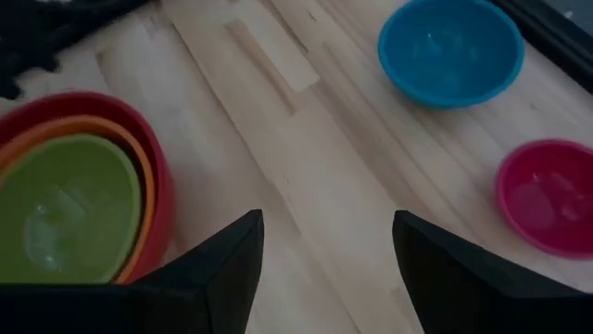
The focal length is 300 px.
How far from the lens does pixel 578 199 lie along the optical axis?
0.300 metres

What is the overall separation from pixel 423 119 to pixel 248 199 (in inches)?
9.56

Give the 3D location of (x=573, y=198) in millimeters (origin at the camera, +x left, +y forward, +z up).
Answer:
(-281, 305, -30)

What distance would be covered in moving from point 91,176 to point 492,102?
1.612 ft

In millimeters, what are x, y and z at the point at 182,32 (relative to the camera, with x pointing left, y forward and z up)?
(188, 479, 217)

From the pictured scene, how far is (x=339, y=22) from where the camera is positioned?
0.444m

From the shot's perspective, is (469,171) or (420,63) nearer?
(469,171)

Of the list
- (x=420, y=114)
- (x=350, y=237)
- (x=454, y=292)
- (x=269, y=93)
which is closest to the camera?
(x=454, y=292)

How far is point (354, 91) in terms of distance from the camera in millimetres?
405

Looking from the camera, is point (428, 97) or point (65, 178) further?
point (65, 178)

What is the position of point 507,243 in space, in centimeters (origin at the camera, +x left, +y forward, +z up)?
(-22.5, 32.2, -8.1)

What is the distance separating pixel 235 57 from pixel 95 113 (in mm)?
204

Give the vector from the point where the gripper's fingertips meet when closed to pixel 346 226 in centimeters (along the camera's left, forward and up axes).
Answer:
(-4.5, 24.0, -4.9)

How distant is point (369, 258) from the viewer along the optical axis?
0.335 m

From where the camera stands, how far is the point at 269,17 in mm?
466

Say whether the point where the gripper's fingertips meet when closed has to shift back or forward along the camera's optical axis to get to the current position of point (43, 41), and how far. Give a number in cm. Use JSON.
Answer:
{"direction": "forward", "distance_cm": 8.3}

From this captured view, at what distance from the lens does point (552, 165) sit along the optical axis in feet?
1.030

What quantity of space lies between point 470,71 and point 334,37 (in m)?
0.189

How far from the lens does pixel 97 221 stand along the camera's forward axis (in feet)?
1.124

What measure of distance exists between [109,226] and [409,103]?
39.1cm

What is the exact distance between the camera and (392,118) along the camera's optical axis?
385 mm

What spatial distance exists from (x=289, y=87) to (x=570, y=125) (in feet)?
1.139

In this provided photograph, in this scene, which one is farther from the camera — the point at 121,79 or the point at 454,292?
the point at 121,79

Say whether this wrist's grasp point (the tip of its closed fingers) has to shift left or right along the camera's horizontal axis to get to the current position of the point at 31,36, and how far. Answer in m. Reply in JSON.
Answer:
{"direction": "left", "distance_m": 0.178}

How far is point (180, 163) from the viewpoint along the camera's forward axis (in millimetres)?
404

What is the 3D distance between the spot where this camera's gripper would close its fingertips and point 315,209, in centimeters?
25.3

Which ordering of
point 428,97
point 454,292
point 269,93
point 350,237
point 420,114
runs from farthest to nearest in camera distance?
point 269,93 > point 420,114 > point 350,237 > point 428,97 > point 454,292
